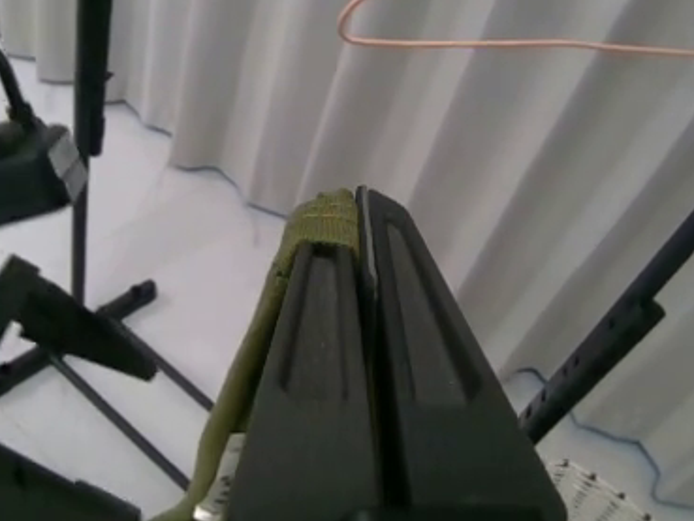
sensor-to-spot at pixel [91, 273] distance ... 4.3 ft
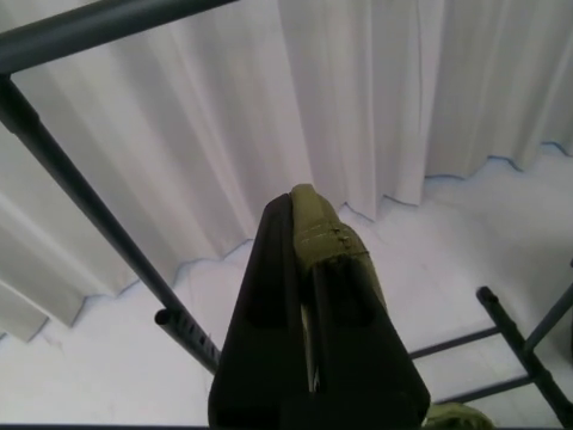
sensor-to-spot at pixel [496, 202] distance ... 4.7 ft
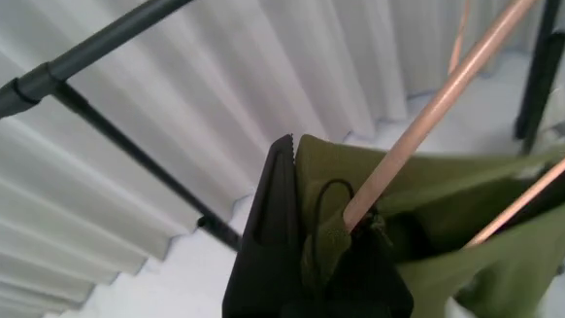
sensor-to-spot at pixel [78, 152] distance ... 3.6 ft
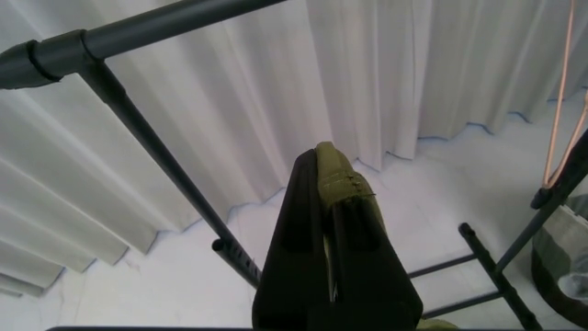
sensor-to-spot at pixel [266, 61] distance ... 3.2 ft
